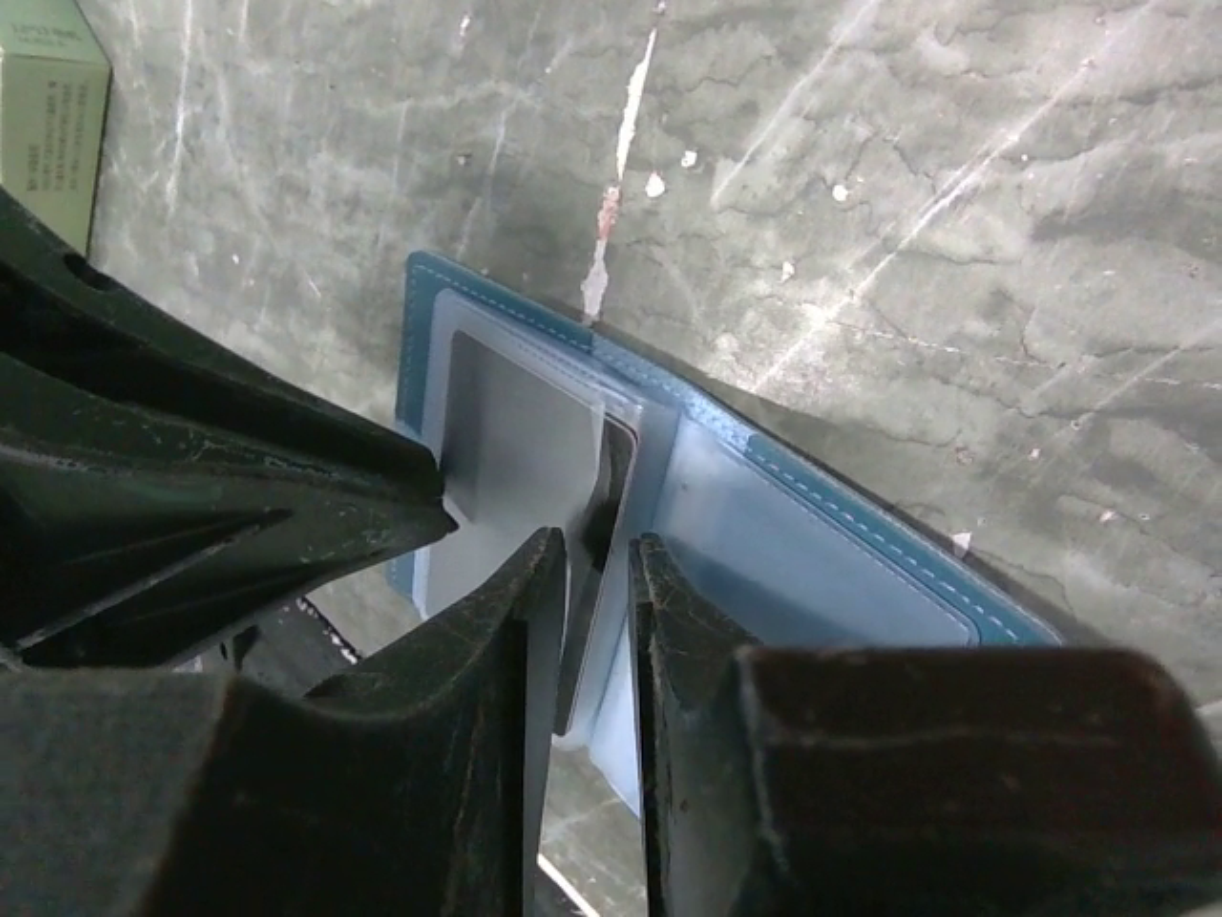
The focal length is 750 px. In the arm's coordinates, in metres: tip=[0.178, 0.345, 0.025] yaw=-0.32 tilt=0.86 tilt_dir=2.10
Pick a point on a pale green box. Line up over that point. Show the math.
Pale green box: at (52, 62)
Spot straight below the gripper: (655, 515)
Error right in the picture ≈ -0.246 m
Error up in the picture ≈ 0.102 m
Picture right, in the arm's axes = (cos(yaw), sin(yaw)) = (cos(-0.32), sin(-0.32)) = (0.949, -0.315)
Picture up, in the arm's axes = (-sin(yaw), cos(yaw)) = (0.315, 0.949)
Move = error right × picture right + error up × picture up = -0.246 × (0.949, -0.315) + 0.102 × (0.315, 0.949) = (-0.201, 0.174) m
New position = tip + move = (0.178, 0.345) + (-0.201, 0.174) = (-0.023, 0.519) m
Distance to move = √((-0.201)² + 0.174²) = 0.266 m
Lined up to begin with (within 0.02 m)? 0.266 ≥ 0.02, so no
